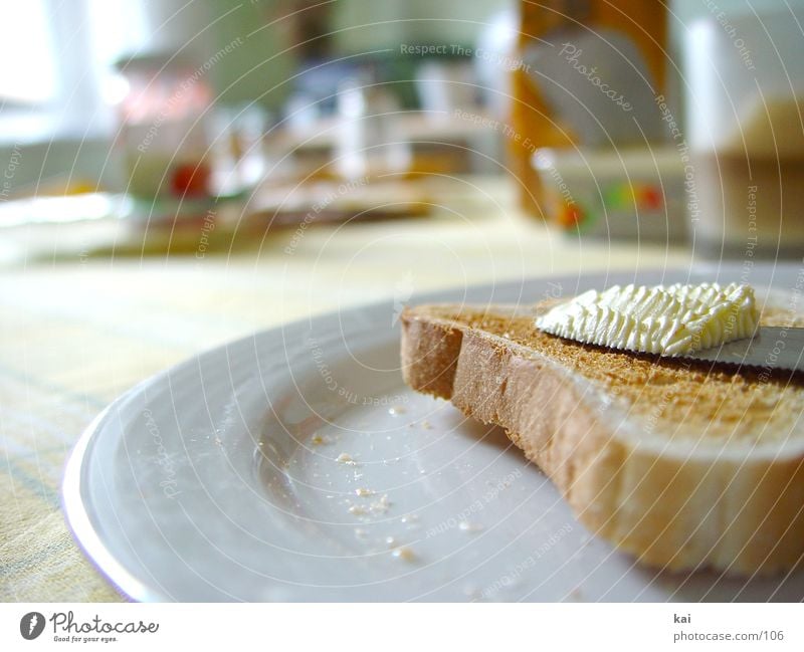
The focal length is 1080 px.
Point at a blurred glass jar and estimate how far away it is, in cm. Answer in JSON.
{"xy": [165, 127], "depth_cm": 82.3}
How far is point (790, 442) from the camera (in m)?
0.250
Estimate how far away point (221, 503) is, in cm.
25.8
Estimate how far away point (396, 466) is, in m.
0.296
